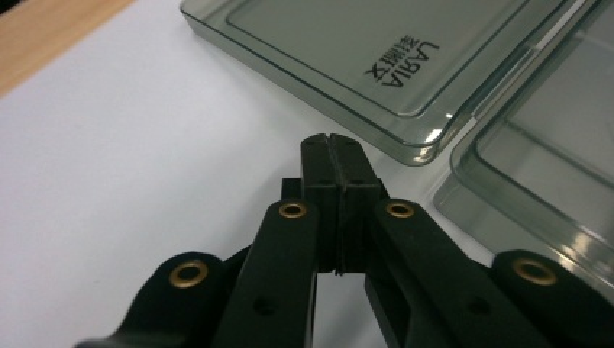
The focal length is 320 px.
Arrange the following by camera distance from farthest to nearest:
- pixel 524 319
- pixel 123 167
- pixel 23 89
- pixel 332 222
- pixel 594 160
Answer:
pixel 23 89 > pixel 123 167 > pixel 594 160 > pixel 332 222 > pixel 524 319

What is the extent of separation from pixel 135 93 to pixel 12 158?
0.197 feet

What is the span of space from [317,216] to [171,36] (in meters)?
0.139

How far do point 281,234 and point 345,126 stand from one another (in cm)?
7.0

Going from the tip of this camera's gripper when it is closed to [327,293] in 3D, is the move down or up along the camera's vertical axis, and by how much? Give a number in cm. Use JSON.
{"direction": "down", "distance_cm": 3.6}

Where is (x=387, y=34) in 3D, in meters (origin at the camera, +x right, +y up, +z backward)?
(0.036, 0.063, -0.142)

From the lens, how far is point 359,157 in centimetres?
9.8

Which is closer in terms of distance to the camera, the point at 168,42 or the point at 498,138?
the point at 498,138

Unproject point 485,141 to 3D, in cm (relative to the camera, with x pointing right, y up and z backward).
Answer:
(6.8, 1.3, -12.0)

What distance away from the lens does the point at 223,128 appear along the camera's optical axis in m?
0.136

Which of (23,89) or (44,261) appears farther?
(23,89)

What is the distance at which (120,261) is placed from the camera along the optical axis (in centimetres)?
11.6

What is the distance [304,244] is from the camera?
0.217ft

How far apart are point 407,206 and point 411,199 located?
32 millimetres

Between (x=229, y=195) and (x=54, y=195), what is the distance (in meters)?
0.076

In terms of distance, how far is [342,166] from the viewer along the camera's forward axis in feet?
0.306

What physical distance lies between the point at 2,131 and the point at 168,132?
8.3 centimetres

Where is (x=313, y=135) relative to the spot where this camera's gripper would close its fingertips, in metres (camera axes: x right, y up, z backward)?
(-0.007, 0.018, -0.017)

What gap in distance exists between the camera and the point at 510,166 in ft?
0.379

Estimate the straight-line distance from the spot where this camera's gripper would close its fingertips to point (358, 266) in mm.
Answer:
33

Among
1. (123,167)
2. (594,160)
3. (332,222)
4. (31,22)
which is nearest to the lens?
(332,222)

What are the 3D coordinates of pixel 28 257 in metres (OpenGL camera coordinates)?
(-0.107, -0.032, -0.120)

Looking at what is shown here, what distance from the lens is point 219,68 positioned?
0.150 m

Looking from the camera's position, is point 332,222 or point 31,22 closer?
point 332,222

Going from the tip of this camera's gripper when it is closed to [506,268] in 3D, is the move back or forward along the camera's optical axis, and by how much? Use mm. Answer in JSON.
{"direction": "back", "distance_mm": 51}

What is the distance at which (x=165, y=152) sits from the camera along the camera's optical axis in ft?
0.439

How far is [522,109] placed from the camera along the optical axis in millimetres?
124
